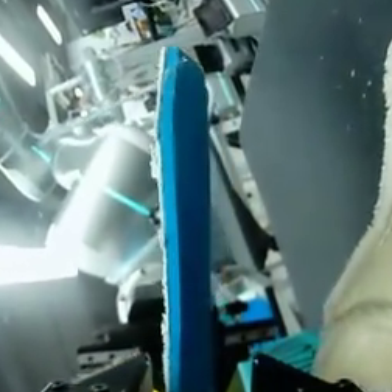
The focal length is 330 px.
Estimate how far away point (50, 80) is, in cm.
464.6
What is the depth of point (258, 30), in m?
1.697
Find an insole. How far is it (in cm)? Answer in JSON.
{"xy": [184, 251], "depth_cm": 7.2}
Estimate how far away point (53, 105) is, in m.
1.908
